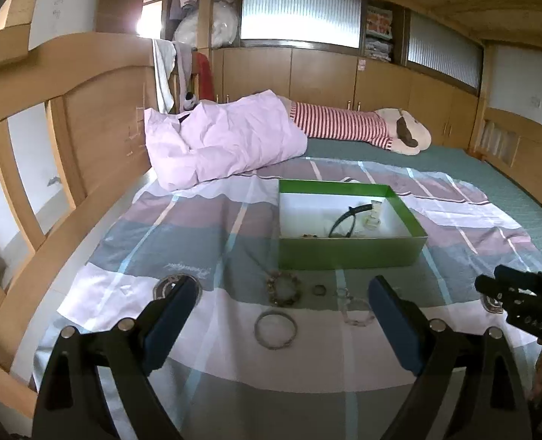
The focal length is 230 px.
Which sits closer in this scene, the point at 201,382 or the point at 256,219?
the point at 201,382

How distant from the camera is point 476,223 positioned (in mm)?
504

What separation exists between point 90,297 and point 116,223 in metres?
0.224

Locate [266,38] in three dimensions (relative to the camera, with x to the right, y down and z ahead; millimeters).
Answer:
(-37, -1053, 1049)

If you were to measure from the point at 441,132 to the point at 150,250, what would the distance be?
178.6 centimetres

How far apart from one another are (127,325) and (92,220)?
493mm

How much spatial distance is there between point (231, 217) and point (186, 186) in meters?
0.191

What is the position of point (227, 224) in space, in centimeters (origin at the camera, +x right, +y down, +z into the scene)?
(-9.3, 1.0, 49.1)

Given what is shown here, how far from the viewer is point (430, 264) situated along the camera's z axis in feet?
1.273

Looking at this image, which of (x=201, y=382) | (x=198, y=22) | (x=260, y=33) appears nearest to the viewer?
(x=201, y=382)

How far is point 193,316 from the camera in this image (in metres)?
0.308

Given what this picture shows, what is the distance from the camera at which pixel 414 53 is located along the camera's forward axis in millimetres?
981

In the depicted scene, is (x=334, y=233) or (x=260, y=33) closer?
(x=334, y=233)

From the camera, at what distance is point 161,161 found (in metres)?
0.572

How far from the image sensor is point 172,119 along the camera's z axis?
2.130 ft

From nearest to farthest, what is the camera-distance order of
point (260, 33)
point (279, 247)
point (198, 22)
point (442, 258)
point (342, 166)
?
1. point (279, 247)
2. point (442, 258)
3. point (342, 166)
4. point (198, 22)
5. point (260, 33)

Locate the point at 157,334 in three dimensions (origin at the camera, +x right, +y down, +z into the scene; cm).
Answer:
(-4.4, 4.4, 7.3)

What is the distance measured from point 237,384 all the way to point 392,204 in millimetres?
485

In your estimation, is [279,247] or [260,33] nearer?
[279,247]

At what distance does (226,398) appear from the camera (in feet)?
0.692

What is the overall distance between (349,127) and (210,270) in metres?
0.982

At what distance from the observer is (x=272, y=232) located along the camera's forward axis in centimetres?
47.8

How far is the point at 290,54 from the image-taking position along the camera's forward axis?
104.6 centimetres
